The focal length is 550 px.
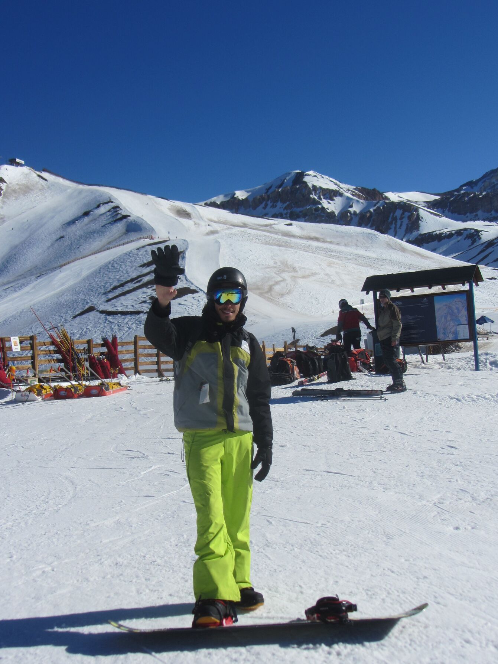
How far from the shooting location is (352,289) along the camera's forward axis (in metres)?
56.0

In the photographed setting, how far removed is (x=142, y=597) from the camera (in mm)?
2585

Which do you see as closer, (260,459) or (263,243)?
(260,459)

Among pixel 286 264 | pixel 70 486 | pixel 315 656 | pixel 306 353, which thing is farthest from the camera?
pixel 286 264

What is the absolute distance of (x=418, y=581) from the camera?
2623 mm

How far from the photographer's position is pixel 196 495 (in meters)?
2.46

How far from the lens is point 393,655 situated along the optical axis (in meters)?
2.00

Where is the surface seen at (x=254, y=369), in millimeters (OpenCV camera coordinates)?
(30, 189, 2735)

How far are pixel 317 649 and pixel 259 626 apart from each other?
0.24 m

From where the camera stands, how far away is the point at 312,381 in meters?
12.1

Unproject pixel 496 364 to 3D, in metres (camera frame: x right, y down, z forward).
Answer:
(5.77, 0.76, 12.76)

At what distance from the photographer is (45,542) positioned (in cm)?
346

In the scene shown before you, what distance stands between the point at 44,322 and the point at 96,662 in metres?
46.6

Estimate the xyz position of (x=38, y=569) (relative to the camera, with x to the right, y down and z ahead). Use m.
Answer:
(-1.18, 1.33, 3.01)

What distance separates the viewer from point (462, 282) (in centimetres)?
1299

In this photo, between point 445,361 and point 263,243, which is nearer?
point 445,361

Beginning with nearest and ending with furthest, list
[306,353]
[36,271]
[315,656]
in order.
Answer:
[315,656]
[306,353]
[36,271]

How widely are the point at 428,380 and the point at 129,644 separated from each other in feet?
31.6

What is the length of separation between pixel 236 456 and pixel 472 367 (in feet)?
38.5

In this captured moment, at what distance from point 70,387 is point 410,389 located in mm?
7679

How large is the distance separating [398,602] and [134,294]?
1864 inches

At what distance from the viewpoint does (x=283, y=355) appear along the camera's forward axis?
46.6 feet

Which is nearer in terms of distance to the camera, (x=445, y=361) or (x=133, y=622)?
(x=133, y=622)
